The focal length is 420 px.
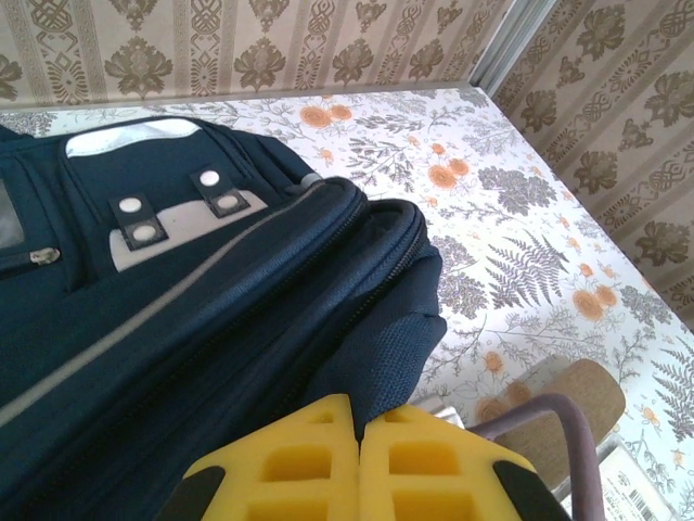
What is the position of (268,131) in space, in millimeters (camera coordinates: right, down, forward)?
(-98, -153, 499)

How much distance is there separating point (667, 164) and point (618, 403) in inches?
13.99

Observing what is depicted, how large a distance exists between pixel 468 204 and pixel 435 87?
263mm

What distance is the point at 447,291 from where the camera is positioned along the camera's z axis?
0.450m

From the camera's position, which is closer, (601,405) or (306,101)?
(601,405)

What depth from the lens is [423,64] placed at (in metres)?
0.671

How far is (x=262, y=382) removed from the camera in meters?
0.111

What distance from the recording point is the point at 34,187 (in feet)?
0.901

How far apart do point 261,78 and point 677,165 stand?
55.9 centimetres

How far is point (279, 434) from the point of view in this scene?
7.3 centimetres

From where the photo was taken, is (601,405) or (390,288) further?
(601,405)

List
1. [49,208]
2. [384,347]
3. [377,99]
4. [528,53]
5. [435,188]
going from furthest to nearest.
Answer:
[528,53], [377,99], [435,188], [49,208], [384,347]

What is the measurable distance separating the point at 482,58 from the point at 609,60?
0.206 meters

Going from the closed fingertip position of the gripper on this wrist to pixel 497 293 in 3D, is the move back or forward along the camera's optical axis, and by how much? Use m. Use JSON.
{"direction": "forward", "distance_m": 0.376}

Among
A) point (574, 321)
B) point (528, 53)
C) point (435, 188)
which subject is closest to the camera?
point (574, 321)

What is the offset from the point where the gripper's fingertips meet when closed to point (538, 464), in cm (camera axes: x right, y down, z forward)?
(15.0, 12.9, 24.4)

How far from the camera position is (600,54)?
0.599 metres

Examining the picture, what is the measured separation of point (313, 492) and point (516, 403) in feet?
1.286

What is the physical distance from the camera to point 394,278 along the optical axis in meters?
0.114

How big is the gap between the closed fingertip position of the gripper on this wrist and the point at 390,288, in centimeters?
3.4

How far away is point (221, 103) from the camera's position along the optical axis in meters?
0.501

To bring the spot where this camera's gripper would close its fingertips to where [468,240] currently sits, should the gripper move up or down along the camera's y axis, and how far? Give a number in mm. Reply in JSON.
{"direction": "up", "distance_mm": 59}

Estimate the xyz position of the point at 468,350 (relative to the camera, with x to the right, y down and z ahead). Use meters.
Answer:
(0.117, 0.088, 0.417)

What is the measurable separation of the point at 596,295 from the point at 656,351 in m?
0.090

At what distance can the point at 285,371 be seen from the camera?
112 mm

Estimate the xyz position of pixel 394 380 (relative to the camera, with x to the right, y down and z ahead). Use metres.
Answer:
(0.008, 0.023, 0.082)

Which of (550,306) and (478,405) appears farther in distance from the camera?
(550,306)
